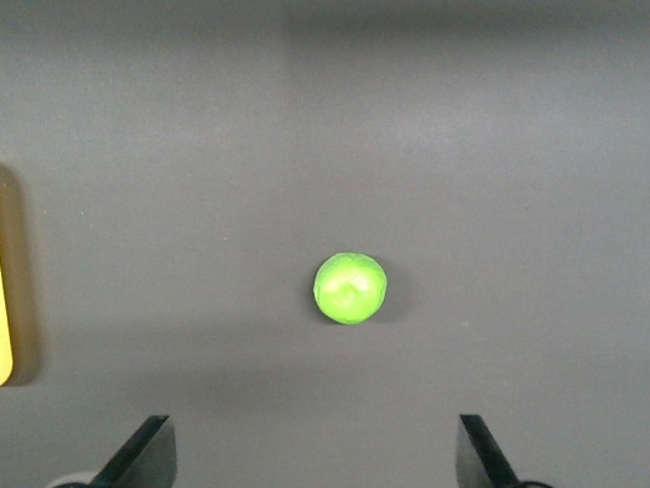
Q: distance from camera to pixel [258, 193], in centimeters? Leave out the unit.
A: 53.9
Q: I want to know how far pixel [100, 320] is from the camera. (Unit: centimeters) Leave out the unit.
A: 56.3
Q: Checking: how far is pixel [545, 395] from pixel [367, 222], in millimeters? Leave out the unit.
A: 293
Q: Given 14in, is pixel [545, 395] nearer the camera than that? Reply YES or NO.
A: NO
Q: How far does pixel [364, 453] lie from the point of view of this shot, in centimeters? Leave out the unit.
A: 56.5
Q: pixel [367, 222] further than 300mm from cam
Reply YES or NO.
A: YES
